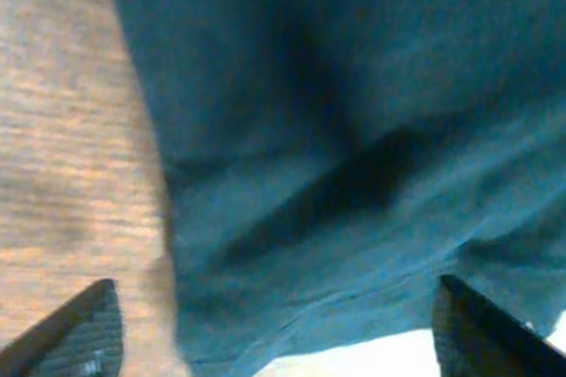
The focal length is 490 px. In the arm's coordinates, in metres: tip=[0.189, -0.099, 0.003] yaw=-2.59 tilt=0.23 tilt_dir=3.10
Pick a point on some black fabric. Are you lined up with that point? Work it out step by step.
Black fabric: pixel (439, 39)
Going straight down, the gripper lands at: (268, 263)
Offset right in the picture ≈ 0.032 m
Offset up in the picture ≈ 0.047 m
Picture right, in the arm's axes = (cos(yaw), sin(yaw)) = (cos(-2.59), sin(-2.59)) = (-0.852, -0.524)
Picture up, in the arm's axes = (-sin(yaw), cos(yaw)) = (0.524, -0.852)
Move = offset right × picture right + offset up × picture up = 0.032 × (-0.852, -0.524) + 0.047 × (0.524, -0.852) = (-0.003, -0.057) m
New position = tip + move = (0.189, -0.099) + (-0.003, -0.057) = (0.186, -0.156) m
Length of the move = √((-0.003)² + (-0.057)²) = 0.057 m
Lined up (within 0.02 m)? 0.057 ≥ 0.02, so no
